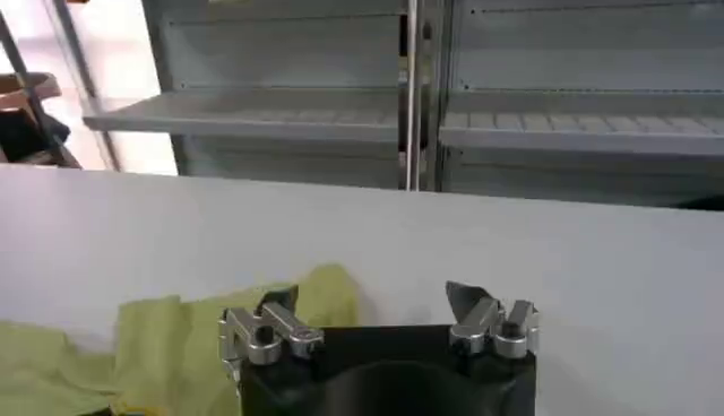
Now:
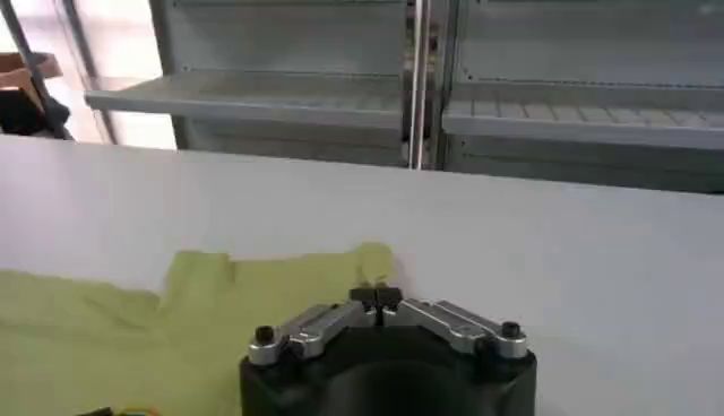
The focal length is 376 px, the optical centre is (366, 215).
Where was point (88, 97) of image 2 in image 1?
[87, 118]
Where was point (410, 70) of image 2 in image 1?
[405, 84]
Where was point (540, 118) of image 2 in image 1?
[537, 128]
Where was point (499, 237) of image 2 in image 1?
[497, 264]
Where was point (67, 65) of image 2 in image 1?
[66, 84]
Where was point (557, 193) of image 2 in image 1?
[555, 213]
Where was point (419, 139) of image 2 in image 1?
[416, 152]
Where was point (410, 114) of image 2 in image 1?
[406, 127]
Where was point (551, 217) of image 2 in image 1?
[550, 240]
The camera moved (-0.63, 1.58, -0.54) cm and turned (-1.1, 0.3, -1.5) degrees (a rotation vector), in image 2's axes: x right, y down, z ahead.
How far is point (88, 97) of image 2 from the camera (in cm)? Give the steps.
Match in image 1: (87, 118)
Lens distortion: small
With the camera's turn undone = (87, 118) rotated by (1.1, -0.3, 1.5) degrees = (85, 102)
Parallax in y = 102 - 97 = 5 px, too small to triangulate
Depth: about 102.6 cm
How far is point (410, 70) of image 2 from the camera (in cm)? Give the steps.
Match in image 1: (405, 84)
Lens distortion: small
With the camera's turn undone = (405, 84) rotated by (1.1, -0.3, 1.5) degrees = (407, 77)
Parallax in y = 77 - 70 = 7 px, too small to triangulate
Depth: about 69.9 cm
